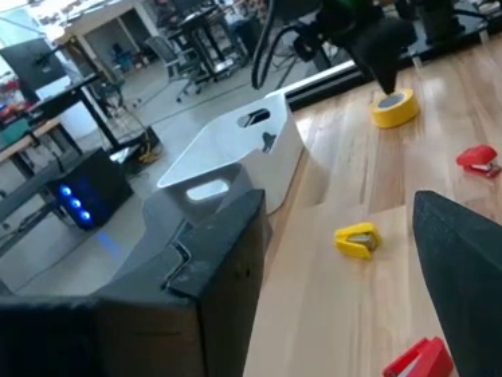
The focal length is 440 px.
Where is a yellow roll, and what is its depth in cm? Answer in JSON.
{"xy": [392, 112], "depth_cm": 56.2}
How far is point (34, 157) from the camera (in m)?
3.534
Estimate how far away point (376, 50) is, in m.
0.443
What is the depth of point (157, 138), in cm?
444.0
